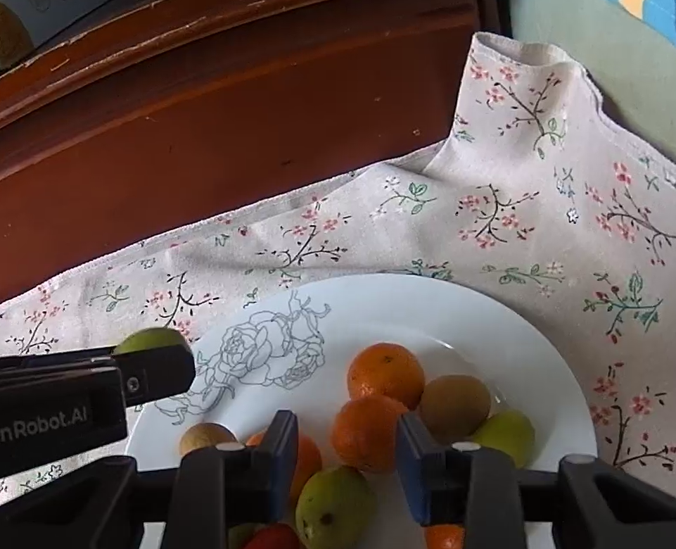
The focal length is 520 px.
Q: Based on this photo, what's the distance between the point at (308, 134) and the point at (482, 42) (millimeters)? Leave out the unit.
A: 125
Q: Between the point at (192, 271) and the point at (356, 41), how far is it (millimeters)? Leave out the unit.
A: 171
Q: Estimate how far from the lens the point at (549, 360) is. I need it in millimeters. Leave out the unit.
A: 210
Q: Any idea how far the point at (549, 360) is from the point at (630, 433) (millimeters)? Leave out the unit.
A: 49
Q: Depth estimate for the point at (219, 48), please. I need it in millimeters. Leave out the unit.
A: 275
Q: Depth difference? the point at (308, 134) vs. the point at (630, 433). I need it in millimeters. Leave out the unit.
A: 136
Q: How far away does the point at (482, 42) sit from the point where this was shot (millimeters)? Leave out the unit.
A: 249
